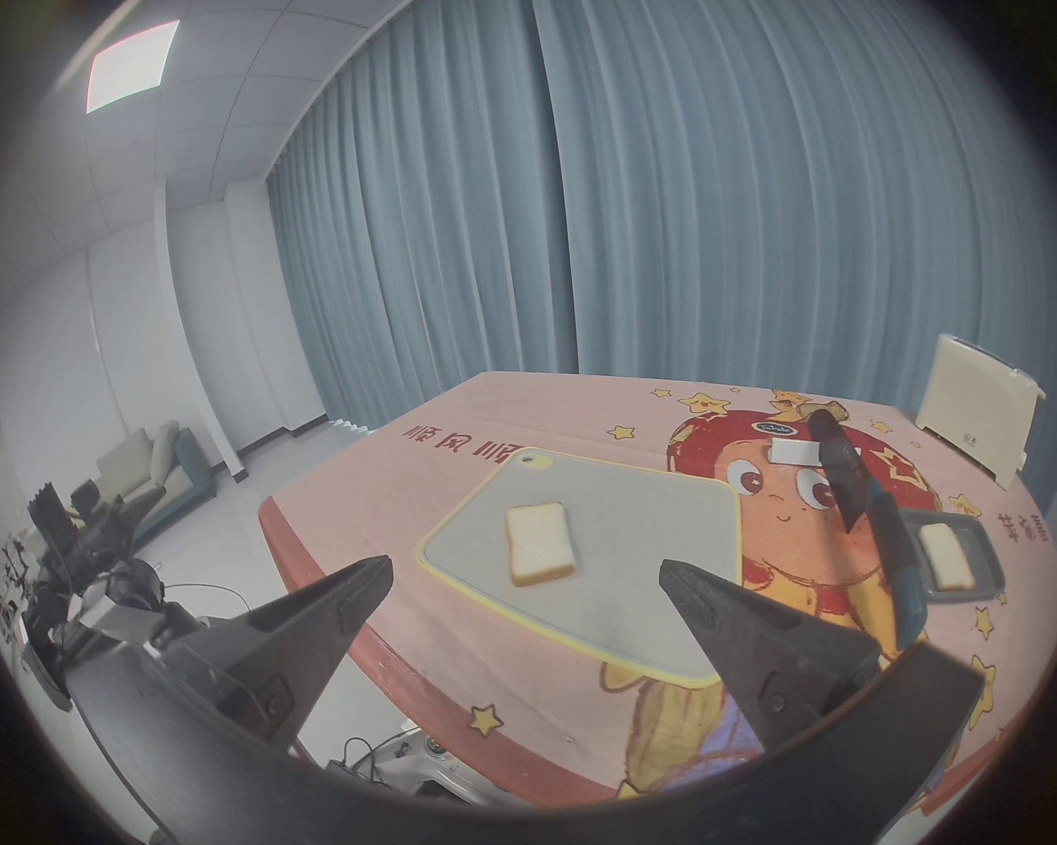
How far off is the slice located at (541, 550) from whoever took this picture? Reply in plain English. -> The z-distance from the camera to the slice located at (541, 550) is 21.0 cm.
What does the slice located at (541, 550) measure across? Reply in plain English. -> Side to side, the width of the slice located at (541, 550) is about 4.8 cm.
